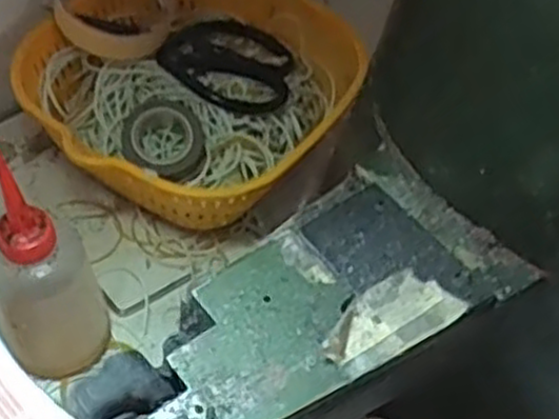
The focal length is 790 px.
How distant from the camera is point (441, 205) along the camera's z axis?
1.145ft

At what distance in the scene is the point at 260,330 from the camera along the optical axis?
0.304 m

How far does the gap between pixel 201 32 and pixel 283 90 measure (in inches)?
2.93

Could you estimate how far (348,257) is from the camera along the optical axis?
0.328 metres

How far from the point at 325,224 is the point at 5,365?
0.142 meters

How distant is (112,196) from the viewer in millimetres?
553

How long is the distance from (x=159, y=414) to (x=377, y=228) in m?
0.122

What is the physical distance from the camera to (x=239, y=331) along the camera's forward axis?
303mm

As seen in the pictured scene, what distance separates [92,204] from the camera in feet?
1.801

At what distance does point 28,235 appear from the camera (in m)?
0.396

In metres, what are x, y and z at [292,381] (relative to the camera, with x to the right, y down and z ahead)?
(0.005, 0.064, 0.293)

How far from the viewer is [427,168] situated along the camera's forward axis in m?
0.351

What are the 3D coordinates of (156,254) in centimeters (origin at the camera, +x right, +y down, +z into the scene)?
(-8.4, 3.1, 53.4)

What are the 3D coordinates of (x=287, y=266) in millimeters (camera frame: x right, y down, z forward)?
(3, 23, 323)

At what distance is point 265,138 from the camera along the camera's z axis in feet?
1.812
